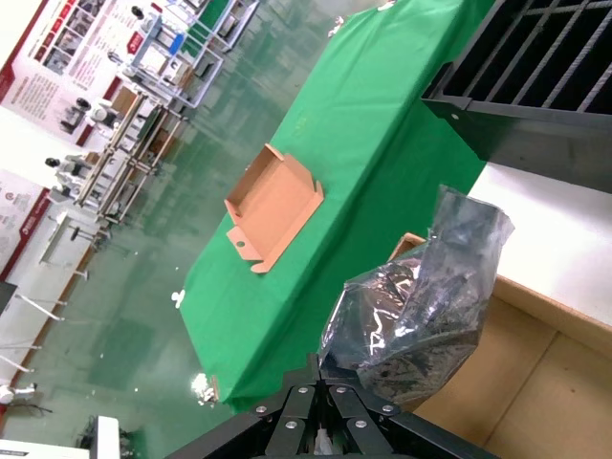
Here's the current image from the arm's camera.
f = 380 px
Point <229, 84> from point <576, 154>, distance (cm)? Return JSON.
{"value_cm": 616.2}
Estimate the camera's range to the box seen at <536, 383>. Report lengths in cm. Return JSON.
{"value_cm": 40.6}
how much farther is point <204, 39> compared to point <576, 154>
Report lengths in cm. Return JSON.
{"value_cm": 604.9}
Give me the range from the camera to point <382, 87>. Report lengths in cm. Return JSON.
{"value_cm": 95.0}
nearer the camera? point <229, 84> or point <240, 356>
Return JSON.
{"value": "point <240, 356>"}
